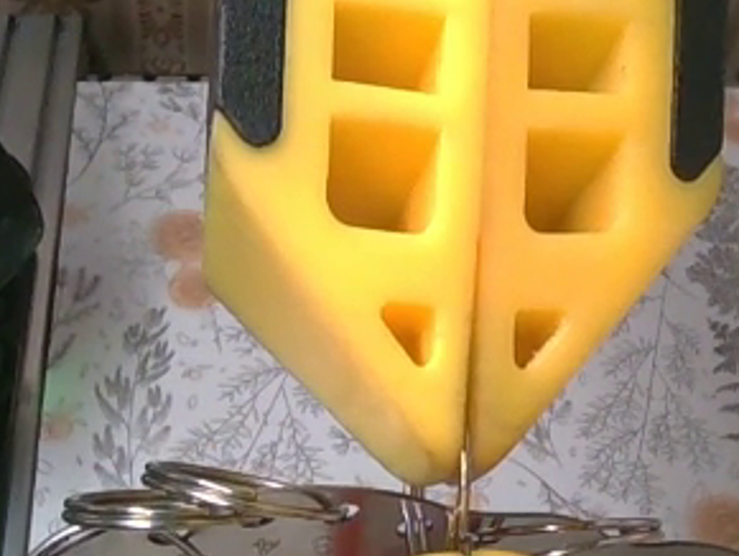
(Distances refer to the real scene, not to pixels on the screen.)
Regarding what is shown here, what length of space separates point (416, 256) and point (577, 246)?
0.016m

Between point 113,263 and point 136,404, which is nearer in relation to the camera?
point 136,404

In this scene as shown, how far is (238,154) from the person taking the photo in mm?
90

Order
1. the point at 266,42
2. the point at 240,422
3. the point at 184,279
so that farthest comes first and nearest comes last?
the point at 184,279
the point at 240,422
the point at 266,42

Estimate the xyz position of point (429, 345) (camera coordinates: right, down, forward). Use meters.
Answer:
(0.006, 0.006, 0.095)

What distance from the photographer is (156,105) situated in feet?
2.123

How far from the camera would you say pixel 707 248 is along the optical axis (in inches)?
24.00

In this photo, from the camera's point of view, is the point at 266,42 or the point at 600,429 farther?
the point at 600,429

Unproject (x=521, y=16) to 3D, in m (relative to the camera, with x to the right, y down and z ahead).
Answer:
(0.015, -0.026, 0.096)

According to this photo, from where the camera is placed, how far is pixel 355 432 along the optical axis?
0.105 metres

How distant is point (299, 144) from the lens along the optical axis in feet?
0.299

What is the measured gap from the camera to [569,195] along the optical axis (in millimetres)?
104

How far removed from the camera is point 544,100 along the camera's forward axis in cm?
9.6

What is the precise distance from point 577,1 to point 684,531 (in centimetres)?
42.7

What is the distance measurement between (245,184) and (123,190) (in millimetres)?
522

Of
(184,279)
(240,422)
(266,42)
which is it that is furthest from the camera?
(184,279)

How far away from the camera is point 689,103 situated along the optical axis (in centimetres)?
9.9

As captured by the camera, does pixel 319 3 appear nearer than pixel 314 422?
Yes

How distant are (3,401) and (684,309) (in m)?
0.367

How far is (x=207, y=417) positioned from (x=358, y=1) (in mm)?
420

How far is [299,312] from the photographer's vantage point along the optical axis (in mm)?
95

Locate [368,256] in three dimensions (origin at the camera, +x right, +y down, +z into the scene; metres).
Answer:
(0.000, -0.002, 0.092)

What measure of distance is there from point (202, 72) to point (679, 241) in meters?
0.689
